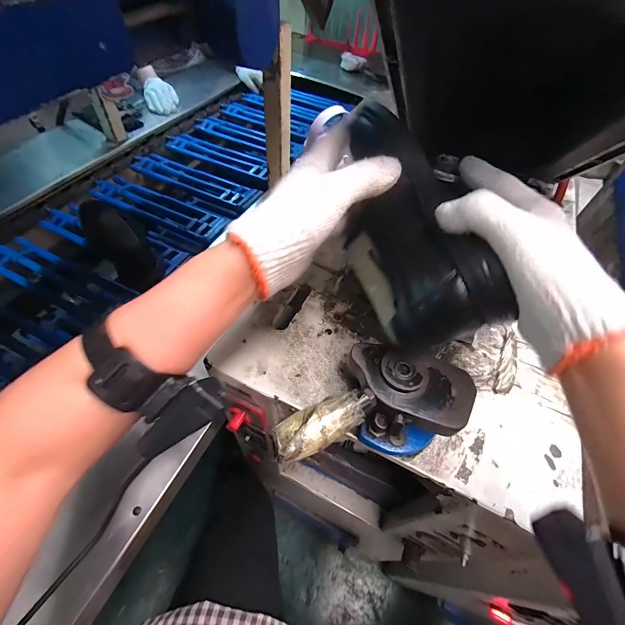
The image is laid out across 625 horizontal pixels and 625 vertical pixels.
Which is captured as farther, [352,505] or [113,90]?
[113,90]

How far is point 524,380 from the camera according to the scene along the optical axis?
37.4cm

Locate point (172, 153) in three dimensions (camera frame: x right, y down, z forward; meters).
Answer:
(-0.465, -0.529, 1.086)

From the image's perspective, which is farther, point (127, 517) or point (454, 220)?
point (127, 517)

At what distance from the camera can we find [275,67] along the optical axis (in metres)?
0.58

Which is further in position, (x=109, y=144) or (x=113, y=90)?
(x=109, y=144)

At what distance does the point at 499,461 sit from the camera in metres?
0.32

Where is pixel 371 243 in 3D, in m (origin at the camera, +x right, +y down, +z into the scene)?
(0.054, -0.063, 0.296)

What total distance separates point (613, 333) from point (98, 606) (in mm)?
558

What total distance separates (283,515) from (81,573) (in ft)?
2.57

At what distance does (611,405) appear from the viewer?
187 millimetres

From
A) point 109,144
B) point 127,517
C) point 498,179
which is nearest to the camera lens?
point 498,179

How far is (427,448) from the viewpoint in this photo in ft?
1.06

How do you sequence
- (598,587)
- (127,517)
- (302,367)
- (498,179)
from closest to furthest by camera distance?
(598,587), (498,179), (302,367), (127,517)

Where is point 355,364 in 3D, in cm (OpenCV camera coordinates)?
(4.0, 4.9, 30.5)

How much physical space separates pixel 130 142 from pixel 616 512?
3.842 ft

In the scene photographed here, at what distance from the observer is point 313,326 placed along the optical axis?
40.4cm

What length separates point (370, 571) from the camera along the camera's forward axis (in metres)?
0.94

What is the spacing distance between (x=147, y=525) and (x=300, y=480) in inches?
11.58

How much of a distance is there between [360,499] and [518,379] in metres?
0.40

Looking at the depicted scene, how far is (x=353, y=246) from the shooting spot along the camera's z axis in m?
0.31

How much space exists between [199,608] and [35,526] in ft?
1.17

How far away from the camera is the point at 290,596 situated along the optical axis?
0.93 meters
